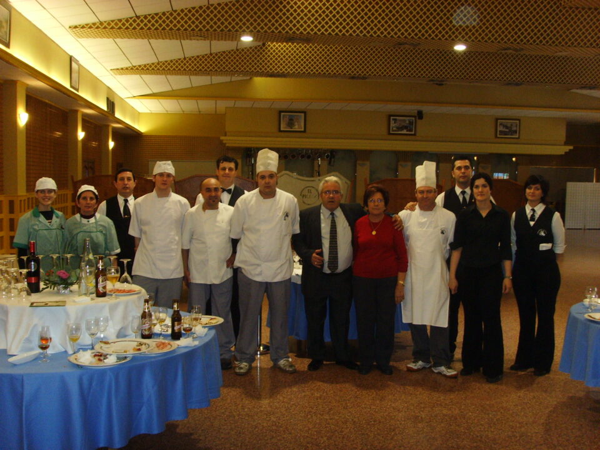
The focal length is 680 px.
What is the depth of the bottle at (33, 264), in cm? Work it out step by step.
Edge pixels: (32, 241), (33, 293)
Actual span ≈ 30.1 cm
Apparent span = sqrt((33 - 32)^2 + (293 - 241)^2) = 52 px
Depth = focal length * actual span / apparent span = 680 * 30.1 / 52 = 393.6 cm
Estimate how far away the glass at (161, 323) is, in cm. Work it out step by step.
Edge pixels: (161, 307), (161, 338)
Actual span ≈ 16.9 cm
Apparent span = 338 - 307 = 31 px
Depth = focal length * actual span / apparent span = 680 * 16.9 / 31 = 370.7 cm
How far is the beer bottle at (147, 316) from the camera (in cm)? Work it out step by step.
Edge pixels: (146, 298), (146, 339)
Actual span ≈ 22.1 cm
Apparent span = 339 - 298 = 41 px
Depth = focal length * actual span / apparent span = 680 * 22.1 / 41 = 366.5 cm
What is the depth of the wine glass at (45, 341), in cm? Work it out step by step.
Edge pixels: (46, 326), (42, 361)
Actual span ≈ 18.0 cm
Apparent span = sqrt((46 - 42)^2 + (361 - 326)^2) = 35 px
Depth = focal length * actual span / apparent span = 680 * 18.0 / 35 = 349.7 cm
